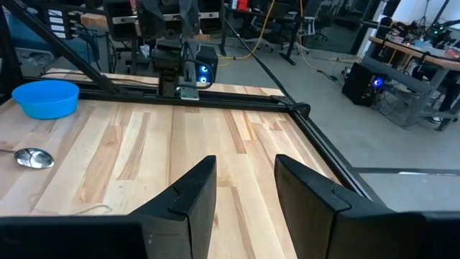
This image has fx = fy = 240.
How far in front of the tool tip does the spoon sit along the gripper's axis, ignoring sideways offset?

Around 25.6 centimetres forward.

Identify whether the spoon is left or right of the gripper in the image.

The answer is left.

